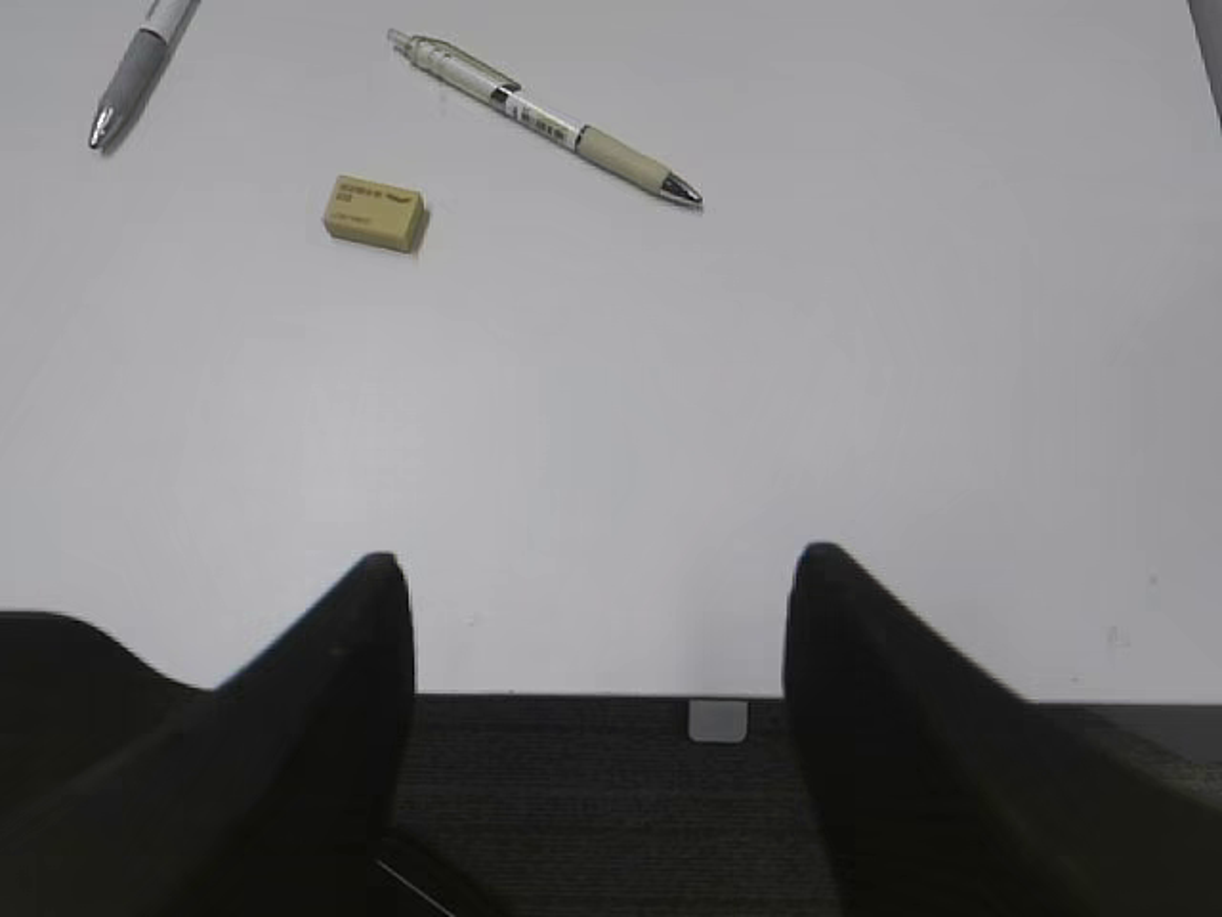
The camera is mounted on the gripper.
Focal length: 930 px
Q1. If something struck the eraser on its right as seen in the photo, would the eraser move toward the edge or the middle of the frame?
A1. the edge

Q2. Which way should the eraser be pushed to move it toward the nearest side edge of the photo, right or left?
A2. left

